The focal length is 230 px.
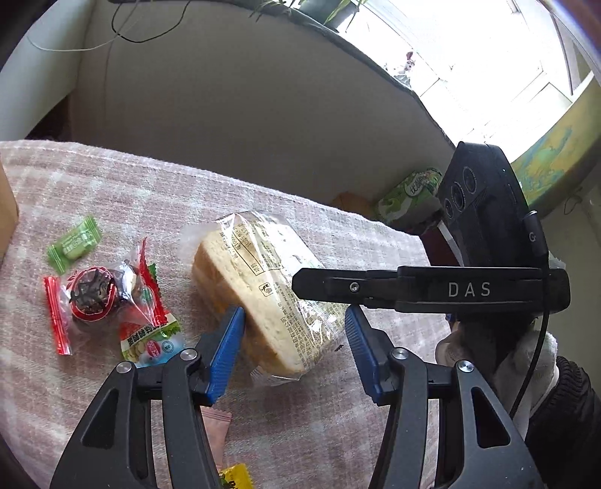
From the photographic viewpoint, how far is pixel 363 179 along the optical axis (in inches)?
30.52

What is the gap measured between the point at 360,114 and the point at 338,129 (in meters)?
0.08

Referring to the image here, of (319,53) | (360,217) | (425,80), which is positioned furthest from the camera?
(425,80)

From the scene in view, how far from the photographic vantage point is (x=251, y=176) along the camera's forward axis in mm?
687

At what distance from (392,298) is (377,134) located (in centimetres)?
66.6

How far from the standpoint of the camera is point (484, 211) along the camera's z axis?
0.10 meters

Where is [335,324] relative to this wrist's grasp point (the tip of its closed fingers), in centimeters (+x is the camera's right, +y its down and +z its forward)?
(2.5, 1.2, 0.9)

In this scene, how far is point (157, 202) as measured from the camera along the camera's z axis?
6.54 inches

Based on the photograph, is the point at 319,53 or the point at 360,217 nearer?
the point at 360,217

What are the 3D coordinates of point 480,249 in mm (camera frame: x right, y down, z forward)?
(113, -1, 108)

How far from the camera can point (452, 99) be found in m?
1.13

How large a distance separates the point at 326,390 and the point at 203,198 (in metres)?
0.20

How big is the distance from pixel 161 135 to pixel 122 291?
0.57m

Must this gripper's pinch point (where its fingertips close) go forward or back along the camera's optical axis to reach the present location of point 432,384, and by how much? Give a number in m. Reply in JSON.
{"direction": "back", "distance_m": 0.069}

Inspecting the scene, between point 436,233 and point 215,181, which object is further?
point 436,233

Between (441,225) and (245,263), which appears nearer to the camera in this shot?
(245,263)

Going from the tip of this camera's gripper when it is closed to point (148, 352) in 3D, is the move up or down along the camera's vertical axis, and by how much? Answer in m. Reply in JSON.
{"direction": "down", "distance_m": 0.022}

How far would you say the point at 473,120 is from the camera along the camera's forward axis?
1249mm

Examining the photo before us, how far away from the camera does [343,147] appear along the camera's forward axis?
2.112 ft

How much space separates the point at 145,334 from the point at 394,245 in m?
0.34

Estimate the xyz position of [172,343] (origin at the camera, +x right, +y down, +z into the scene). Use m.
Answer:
(-0.070, 0.053, 0.110)

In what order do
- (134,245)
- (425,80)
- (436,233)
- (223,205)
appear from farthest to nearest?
(425,80) > (436,233) > (223,205) > (134,245)

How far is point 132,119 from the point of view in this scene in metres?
0.41

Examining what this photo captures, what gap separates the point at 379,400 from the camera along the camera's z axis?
64mm

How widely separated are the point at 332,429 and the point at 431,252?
0.79 meters

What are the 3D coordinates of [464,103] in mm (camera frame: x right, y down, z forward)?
(1276, -1111, 1126)

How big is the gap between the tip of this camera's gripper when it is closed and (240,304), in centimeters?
3.2
